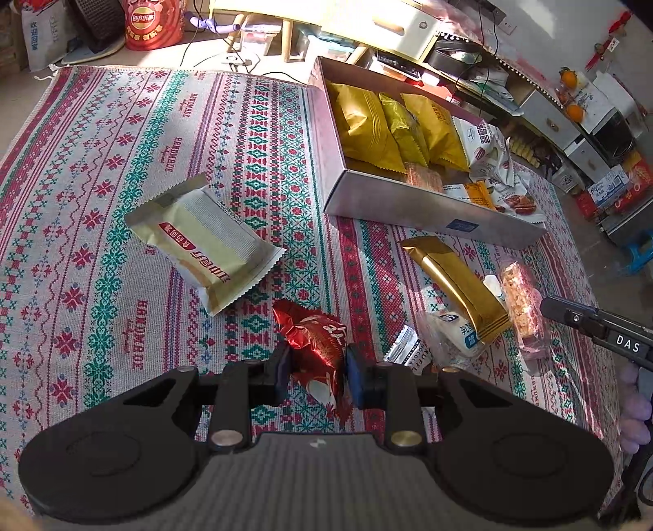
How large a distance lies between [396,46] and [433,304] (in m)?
1.060

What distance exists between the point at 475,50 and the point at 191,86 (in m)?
1.092

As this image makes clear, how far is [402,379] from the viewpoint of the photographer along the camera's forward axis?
0.090 metres

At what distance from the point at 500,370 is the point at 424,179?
0.173 metres

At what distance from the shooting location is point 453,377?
0.087 m

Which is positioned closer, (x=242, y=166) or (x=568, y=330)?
(x=242, y=166)

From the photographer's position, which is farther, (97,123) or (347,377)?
(97,123)

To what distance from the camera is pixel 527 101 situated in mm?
926

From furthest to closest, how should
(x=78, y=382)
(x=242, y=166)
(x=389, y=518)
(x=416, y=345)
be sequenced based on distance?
(x=242, y=166) → (x=416, y=345) → (x=78, y=382) → (x=389, y=518)

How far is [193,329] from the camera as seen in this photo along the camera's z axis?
6.23 inches

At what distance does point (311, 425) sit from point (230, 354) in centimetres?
6.0

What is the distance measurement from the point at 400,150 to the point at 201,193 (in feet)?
0.582

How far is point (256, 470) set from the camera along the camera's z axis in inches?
2.00

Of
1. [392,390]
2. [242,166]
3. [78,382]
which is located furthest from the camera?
[242,166]

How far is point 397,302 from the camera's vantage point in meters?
0.211

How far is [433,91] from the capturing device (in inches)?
38.65

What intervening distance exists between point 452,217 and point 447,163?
3.76 inches

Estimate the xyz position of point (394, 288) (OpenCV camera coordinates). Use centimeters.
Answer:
(5.6, 0.7, 21.5)

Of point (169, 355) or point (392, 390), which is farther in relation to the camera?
point (169, 355)

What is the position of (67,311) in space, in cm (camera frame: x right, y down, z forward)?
(-14.6, 1.9, 13.3)

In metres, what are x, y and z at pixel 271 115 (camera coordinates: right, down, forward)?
(-0.043, -0.156, 0.257)

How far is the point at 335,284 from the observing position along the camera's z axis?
0.660 ft

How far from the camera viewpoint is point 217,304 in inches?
6.38
